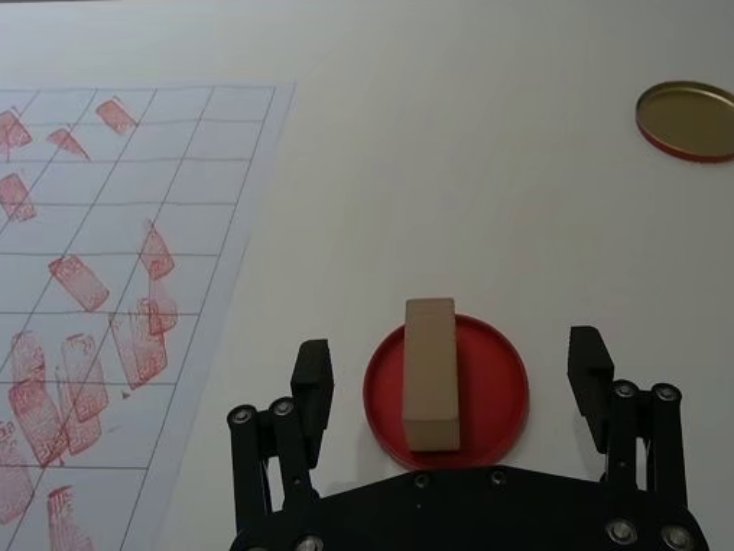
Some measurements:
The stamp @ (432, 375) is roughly 1.8 cm across.
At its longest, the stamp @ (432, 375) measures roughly 5.4 cm.
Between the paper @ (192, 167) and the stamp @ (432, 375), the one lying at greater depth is the paper.
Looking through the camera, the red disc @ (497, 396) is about 22.4 cm away.
